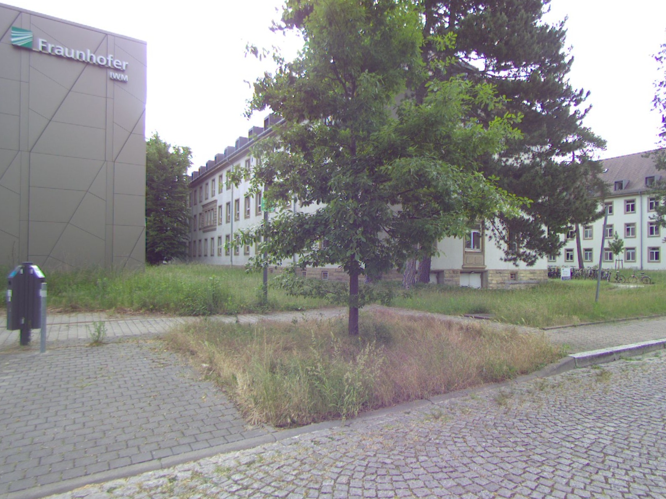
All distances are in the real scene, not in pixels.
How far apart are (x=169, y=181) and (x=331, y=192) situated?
4694 cm

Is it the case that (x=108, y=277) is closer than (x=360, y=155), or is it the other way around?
(x=360, y=155)

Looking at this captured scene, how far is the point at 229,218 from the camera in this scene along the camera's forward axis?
145ft

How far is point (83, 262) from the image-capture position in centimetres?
1572

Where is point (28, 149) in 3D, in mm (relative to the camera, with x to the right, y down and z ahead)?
(-11092, -3510, 14902)

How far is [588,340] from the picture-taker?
7660mm

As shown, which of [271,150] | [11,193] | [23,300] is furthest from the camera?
[11,193]

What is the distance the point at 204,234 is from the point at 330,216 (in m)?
49.5

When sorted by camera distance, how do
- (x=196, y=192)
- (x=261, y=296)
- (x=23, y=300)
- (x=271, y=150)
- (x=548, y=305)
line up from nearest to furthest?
(x=271, y=150) < (x=23, y=300) < (x=548, y=305) < (x=261, y=296) < (x=196, y=192)

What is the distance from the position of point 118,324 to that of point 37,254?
8703mm

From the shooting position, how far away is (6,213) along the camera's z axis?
1451 cm

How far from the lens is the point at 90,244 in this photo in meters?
15.9

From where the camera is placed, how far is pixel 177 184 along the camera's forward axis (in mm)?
53017

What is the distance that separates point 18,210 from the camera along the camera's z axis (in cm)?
1469

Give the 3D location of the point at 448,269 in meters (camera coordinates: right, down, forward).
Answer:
(7.31, 1.23, 26.42)

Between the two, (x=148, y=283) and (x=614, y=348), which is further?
(x=148, y=283)

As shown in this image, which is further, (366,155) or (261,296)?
(261,296)

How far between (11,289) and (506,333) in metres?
8.34

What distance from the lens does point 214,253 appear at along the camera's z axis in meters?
48.8

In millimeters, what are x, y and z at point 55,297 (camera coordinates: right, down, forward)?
(-7422, 1233, 10917)

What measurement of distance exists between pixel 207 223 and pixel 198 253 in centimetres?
625

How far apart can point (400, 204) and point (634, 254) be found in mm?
69067

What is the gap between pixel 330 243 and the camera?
604cm
